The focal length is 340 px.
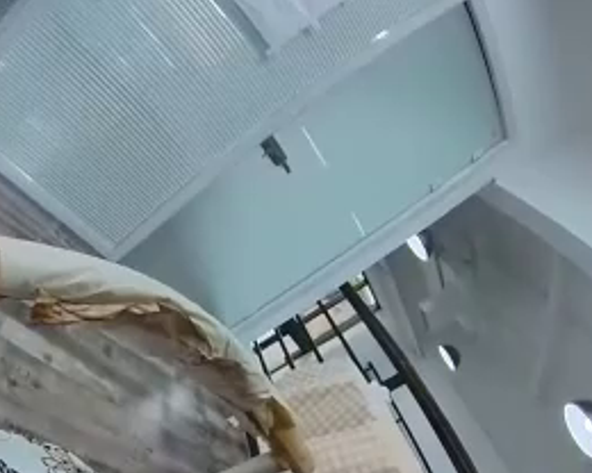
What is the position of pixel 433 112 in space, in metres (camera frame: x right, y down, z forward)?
(0.765, -0.680, 2.021)

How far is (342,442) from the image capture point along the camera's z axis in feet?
1.790

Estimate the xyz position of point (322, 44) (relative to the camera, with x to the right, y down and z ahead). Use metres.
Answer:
(0.157, -0.862, 1.616)

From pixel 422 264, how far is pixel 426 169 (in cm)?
318.7

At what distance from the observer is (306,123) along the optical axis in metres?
1.777

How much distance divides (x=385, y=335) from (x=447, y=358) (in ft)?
14.697

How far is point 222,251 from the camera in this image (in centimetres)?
192.9

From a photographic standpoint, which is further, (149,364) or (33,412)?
(149,364)

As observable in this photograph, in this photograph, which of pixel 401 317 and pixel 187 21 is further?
pixel 401 317

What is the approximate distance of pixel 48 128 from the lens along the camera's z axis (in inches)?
49.81

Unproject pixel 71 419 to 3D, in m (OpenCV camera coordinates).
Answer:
(-0.612, 0.512, 0.741)

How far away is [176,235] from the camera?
1772mm

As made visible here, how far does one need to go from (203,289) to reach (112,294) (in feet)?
6.215

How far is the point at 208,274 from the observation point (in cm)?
196.3

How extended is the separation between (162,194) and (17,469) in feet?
5.015

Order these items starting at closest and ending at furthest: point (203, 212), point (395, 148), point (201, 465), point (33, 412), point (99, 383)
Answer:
1. point (33, 412)
2. point (99, 383)
3. point (201, 465)
4. point (203, 212)
5. point (395, 148)

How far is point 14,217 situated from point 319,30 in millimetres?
1544

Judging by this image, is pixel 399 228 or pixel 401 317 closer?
pixel 399 228

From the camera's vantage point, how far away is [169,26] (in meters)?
1.331

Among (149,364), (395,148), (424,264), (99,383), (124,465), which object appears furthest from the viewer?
(424,264)

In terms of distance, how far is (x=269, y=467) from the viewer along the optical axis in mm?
321

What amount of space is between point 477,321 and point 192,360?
5921 millimetres

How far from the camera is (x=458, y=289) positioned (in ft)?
16.947
